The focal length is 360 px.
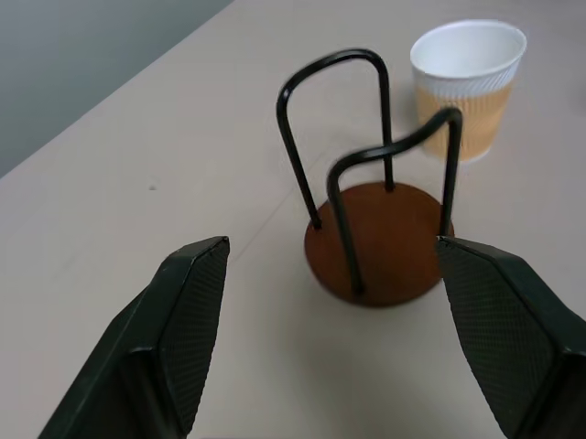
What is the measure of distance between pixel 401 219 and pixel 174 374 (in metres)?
0.225

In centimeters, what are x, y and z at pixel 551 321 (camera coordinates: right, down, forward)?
(4.5, 1.7, 6.1)

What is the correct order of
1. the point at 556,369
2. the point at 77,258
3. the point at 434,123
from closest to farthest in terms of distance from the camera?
1. the point at 556,369
2. the point at 434,123
3. the point at 77,258

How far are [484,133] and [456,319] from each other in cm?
23.0

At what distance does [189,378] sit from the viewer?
0.071m

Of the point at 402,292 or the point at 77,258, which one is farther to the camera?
the point at 77,258

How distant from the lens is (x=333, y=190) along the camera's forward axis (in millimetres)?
164

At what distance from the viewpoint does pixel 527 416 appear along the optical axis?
6.5cm

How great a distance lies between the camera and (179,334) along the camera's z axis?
0.216ft

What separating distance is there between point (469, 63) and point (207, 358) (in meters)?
0.293

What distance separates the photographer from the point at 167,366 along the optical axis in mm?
61

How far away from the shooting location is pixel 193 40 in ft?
2.061

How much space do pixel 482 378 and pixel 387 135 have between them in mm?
196

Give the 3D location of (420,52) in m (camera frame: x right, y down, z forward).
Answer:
(0.096, -0.128, 0.271)

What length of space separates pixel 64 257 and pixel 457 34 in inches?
15.83

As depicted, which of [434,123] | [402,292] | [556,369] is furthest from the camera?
[402,292]

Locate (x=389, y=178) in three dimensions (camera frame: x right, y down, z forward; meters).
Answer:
(0.074, -0.033, 0.278)

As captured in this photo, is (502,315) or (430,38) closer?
(502,315)

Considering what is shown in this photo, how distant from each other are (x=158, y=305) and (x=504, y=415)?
0.233 feet

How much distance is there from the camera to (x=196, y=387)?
0.244 feet

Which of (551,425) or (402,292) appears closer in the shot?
(551,425)

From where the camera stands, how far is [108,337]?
6.2 centimetres

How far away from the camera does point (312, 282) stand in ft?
0.844
